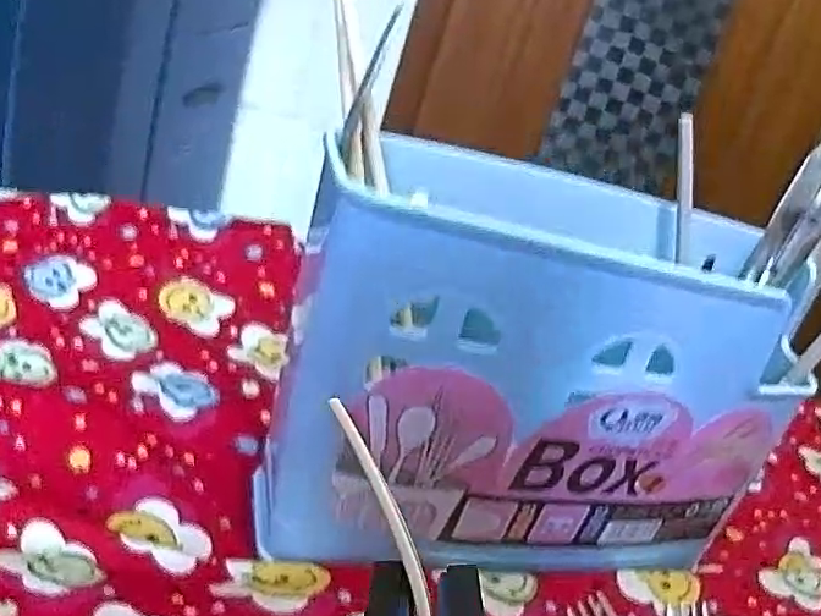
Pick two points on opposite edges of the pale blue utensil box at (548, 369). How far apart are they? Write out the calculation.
Actual size ≈ 14.0 cm
Edge pixels: (508, 567), (588, 181)
Size in the image = √((588 − 508)² + (567 − 181)²) = 394 px
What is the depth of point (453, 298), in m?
0.201
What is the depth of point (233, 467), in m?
0.292
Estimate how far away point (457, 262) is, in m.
0.195
